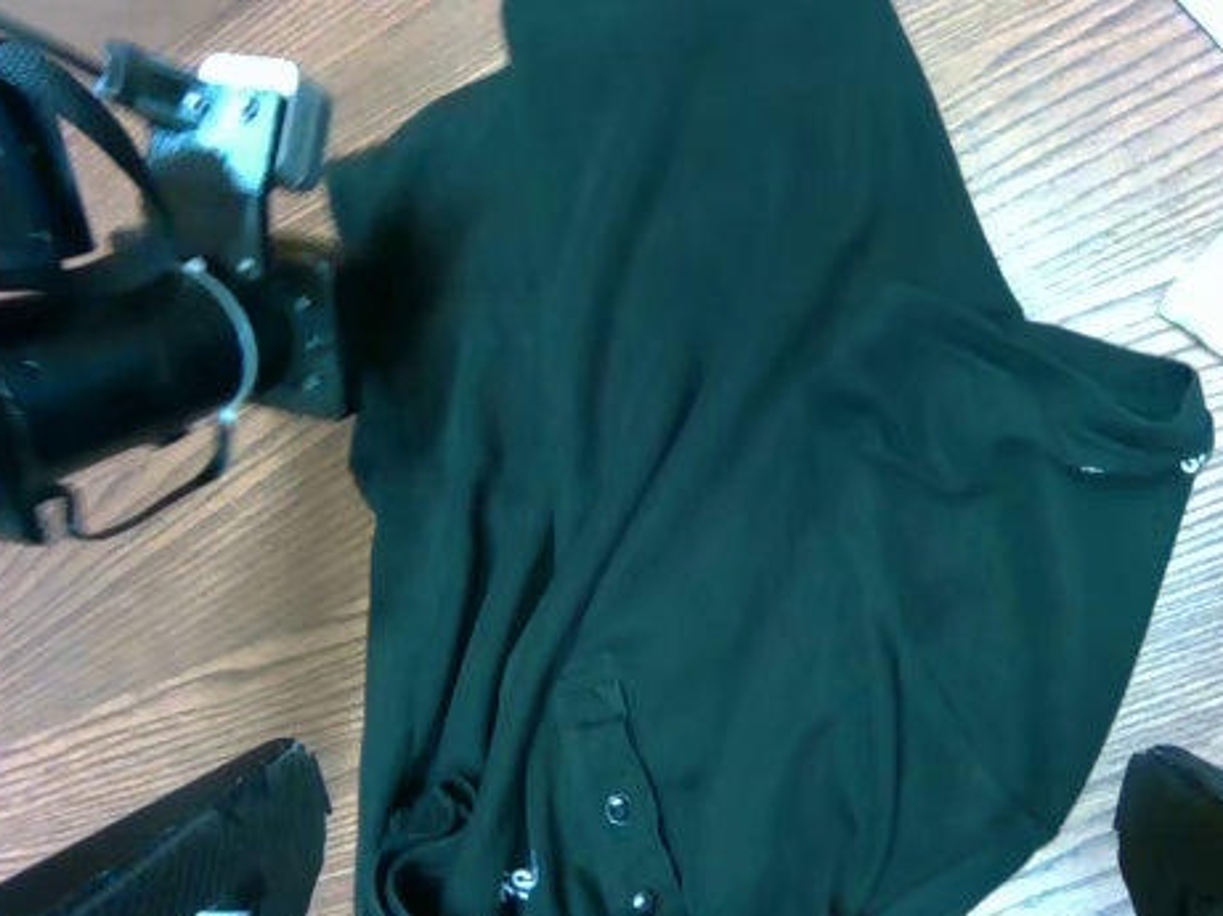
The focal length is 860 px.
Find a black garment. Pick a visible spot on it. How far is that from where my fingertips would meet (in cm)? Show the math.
Where the fingertips would meet: pixel (717, 790), depth ≈ 9.5 cm
Black garment: pixel (775, 495), depth ≈ 34.0 cm
Ahead = object depth - fingertip depth = 34.0 - 9.5 = 24.5 cm
Right of the fingertips ≈ 2.3 cm
Down from the fingertips ≈ -2.7 cm
Straight-line distance = √(ahead² + right² + down²) = √(24.5² + 2.3² + (-2.7)²) = 24.8 cm
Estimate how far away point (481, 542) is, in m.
0.372
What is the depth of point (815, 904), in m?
0.306
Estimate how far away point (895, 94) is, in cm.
35.5
